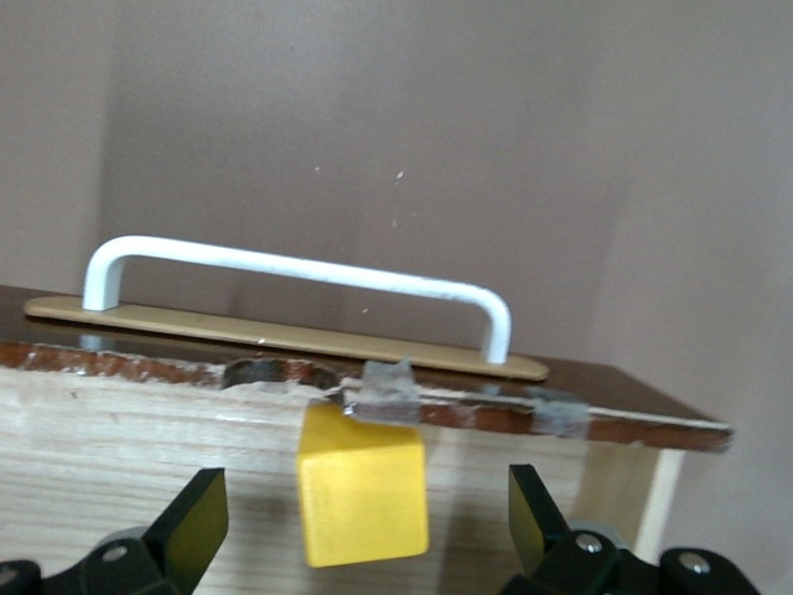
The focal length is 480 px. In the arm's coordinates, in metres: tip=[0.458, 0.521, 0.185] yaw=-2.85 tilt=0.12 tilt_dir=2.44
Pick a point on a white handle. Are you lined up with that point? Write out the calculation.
White handle: pixel (105, 267)
Going straight down, the gripper lands at: (367, 453)
Offset right in the image ≈ -0.095 m
Offset up in the image ≈ 0.069 m
Image right, in the arm's axes = (cos(yaw), sin(yaw)) = (cos(-2.85), sin(-2.85)) = (-0.958, -0.287)
Image up, in the arm's axes = (-sin(yaw), cos(yaw)) = (0.287, -0.958)
Move = offset right × image right + offset up × image up = -0.095 × (-0.958, -0.287) + 0.069 × (0.287, -0.958) = (0.111, -0.039) m
Goal = tip + move = (0.458, 0.521) + (0.111, -0.039) = (0.569, 0.482) m
Distance to move = √(0.111² + (-0.039)²) = 0.118 m
Lined up (within 0.02 m)? 0.118 ≥ 0.02, so no
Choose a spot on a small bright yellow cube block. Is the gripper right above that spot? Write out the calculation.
Small bright yellow cube block: pixel (362, 484)
Going straight down, the gripper lands at: (367, 453)
Offset right in the image ≈ -0.002 m
Offset up in the image ≈ -0.012 m
Image right, in the arm's axes = (cos(yaw), sin(yaw)) = (cos(-2.85), sin(-2.85)) = (-0.958, -0.287)
Image up, in the arm's axes = (-sin(yaw), cos(yaw)) = (0.287, -0.958)
Move = offset right × image right + offset up × image up = -0.002 × (-0.958, -0.287) + (-0.012) × (0.287, -0.958) = (-0.002, 0.012) m
Goal = tip + move = (0.458, 0.521) + (-0.002, 0.012) = (0.456, 0.533) m
Distance to move = √((-0.002)² + 0.012²) = 0.012 m
Lined up (within 0.02 m)? 0.012 < 0.02, so yes
